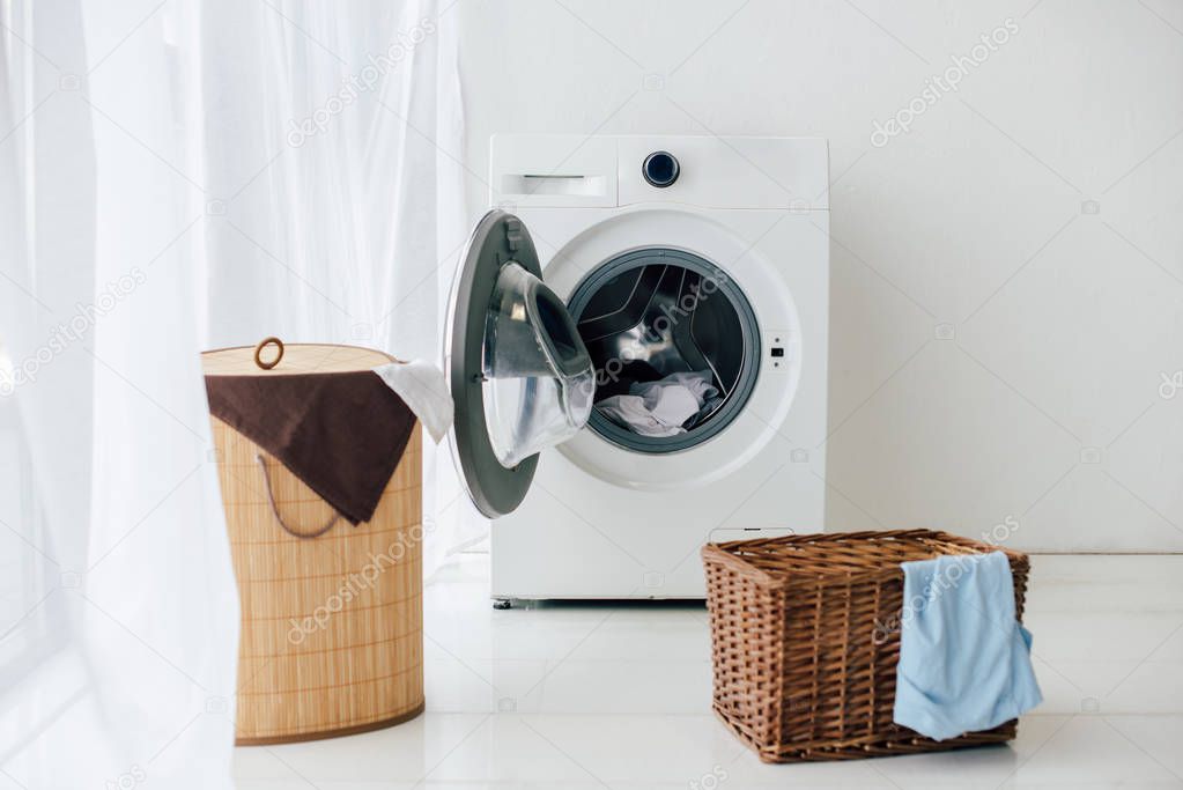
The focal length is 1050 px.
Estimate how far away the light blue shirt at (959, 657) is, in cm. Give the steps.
Edges: (961, 555), (961, 736)
Real size ≈ 24.7 cm
Size in the image = 736 - 555 = 181 px
Depth = focal length * real size / size in the image = 1050 * 24.7 / 181 = 143.3 cm
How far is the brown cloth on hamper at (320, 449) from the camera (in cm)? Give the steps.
Edges: (206, 376), (376, 509)
Real size ≈ 30.0 cm
Size in the image = sqrt((376 - 206)^2 + (509 - 376)^2) = 216 px
Depth = focal length * real size / size in the image = 1050 * 30.0 / 216 = 145.8 cm
